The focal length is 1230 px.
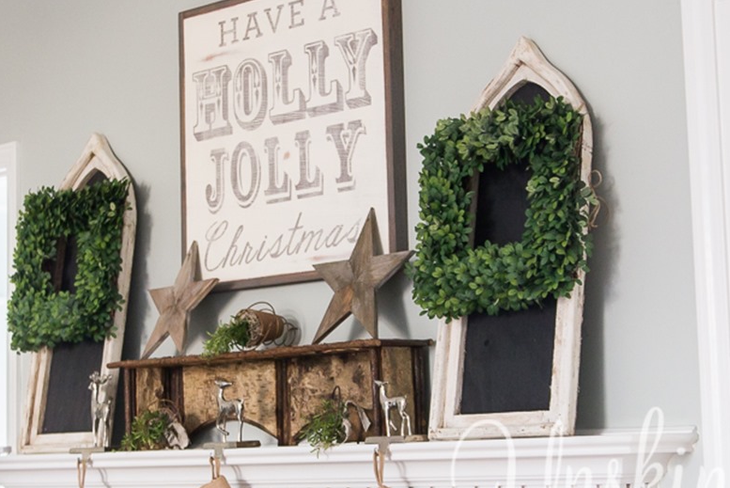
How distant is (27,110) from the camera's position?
3.01 meters

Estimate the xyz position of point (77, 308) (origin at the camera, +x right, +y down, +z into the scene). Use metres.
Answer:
(-0.63, 0.14, 2.66)

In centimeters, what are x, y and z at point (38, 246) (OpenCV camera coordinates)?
(-73, 1, 274)

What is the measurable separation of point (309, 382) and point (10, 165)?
3.72 feet

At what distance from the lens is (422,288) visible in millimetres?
2135

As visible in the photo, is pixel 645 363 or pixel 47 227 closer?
pixel 645 363

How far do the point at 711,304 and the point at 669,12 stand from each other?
0.49 meters

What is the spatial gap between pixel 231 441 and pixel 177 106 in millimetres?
773

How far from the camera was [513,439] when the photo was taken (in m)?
1.98

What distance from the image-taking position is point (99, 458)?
250 cm

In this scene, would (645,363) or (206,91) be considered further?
(206,91)

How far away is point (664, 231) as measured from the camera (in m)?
2.03

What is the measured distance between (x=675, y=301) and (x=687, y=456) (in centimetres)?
25

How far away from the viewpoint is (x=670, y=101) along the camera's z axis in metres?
2.05

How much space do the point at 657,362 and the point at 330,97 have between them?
843 mm

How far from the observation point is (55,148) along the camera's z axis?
2.94m

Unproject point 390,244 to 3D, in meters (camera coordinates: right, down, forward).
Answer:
(0.05, 0.00, 2.30)

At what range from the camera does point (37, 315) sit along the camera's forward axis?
2717 mm

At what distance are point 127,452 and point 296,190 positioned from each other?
0.63m

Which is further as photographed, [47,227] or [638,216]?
[47,227]

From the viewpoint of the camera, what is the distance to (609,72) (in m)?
2.12
